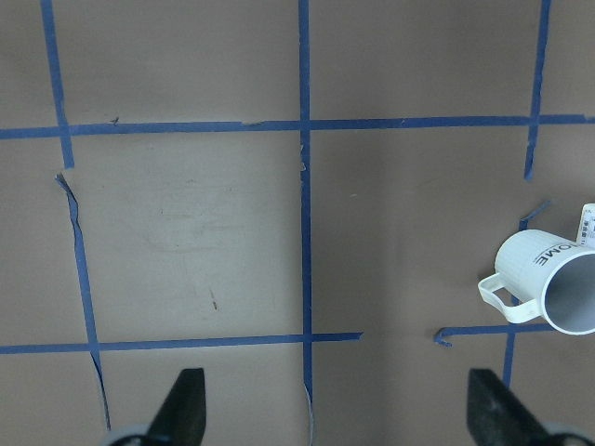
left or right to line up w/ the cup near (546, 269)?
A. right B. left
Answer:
A.
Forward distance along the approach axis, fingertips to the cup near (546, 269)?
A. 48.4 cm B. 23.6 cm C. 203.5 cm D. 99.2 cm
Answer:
B.
